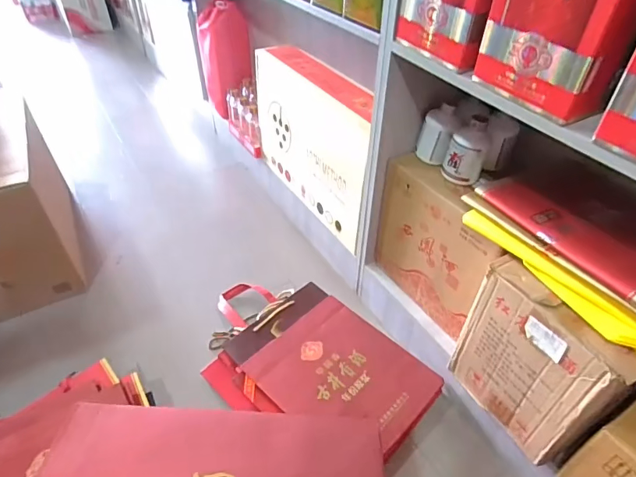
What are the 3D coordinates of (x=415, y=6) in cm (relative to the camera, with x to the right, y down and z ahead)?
(14.1, -33.3, 62.5)

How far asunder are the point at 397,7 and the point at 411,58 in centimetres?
7.5

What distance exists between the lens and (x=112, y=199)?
1330 mm

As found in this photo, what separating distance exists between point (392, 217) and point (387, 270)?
0.138 m

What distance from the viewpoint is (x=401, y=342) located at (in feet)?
3.238

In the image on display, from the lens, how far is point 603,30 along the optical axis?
1.431 ft

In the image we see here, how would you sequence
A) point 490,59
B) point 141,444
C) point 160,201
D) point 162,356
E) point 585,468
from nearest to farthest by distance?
point 141,444 → point 490,59 → point 585,468 → point 162,356 → point 160,201

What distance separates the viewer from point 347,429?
1.441 ft

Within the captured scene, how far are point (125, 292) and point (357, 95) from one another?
739 mm

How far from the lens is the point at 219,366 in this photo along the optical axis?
0.899 m

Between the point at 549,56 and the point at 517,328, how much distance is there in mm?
367

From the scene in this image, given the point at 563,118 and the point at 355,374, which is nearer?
the point at 563,118

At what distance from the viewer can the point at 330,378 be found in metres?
0.882

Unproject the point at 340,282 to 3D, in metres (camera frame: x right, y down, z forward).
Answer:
(0.059, 0.117, 1.155)

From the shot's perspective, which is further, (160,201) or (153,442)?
(160,201)

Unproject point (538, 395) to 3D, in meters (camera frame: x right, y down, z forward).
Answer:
(0.325, 0.231, 0.639)

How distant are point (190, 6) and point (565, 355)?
56.45 inches

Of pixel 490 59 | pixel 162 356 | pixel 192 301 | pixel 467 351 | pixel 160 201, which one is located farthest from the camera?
pixel 160 201

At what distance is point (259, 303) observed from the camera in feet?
3.447

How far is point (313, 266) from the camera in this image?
48.28 inches

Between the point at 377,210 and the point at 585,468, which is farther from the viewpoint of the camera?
the point at 377,210

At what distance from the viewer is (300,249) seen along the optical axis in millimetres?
1291

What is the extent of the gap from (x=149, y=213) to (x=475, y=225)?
0.988m
